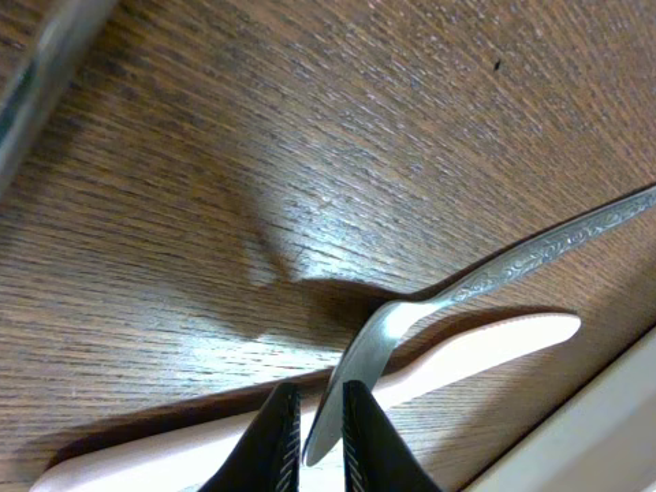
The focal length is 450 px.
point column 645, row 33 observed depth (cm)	8.8
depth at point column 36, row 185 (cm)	6.0
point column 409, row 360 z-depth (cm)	12.9
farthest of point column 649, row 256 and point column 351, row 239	point column 649, row 256
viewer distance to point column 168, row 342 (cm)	8.7
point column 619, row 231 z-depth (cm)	13.4
